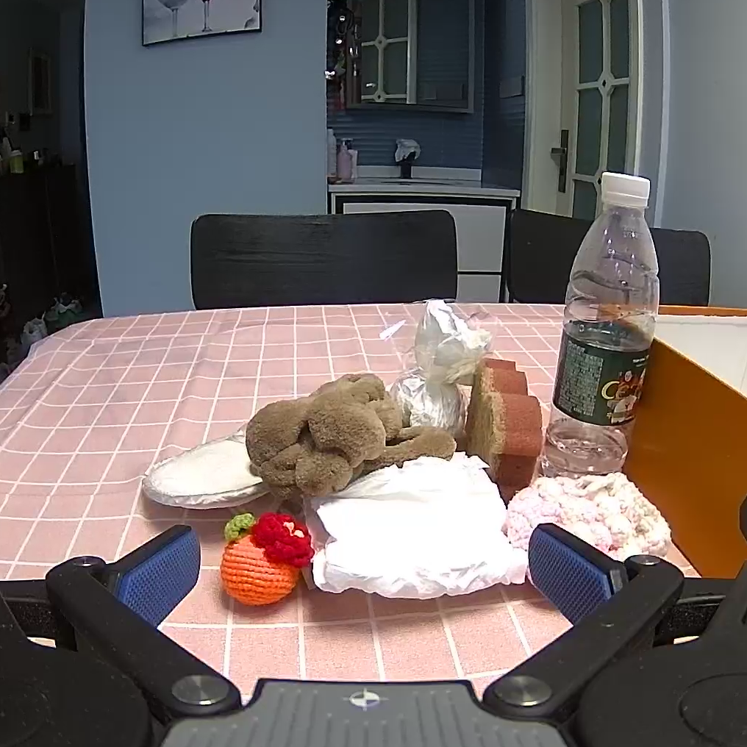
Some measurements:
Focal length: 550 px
Pushing a blind up over this picture from the bottom, which disappears first: the brown plush toy at pixel (314, 444) or the crocheted orange ball at pixel (256, 581)?
the crocheted orange ball
Reading the scene right to left like a line of text, which comes first, the plastic bottle at pixel (612, 298) or the crocheted orange ball at pixel (256, 581)?
the plastic bottle
If the plastic bottle at pixel (612, 298) and the crocheted orange ball at pixel (256, 581) exchange spots in this image, where does the crocheted orange ball at pixel (256, 581) sit relative to the plastic bottle at pixel (612, 298), right or left?
right
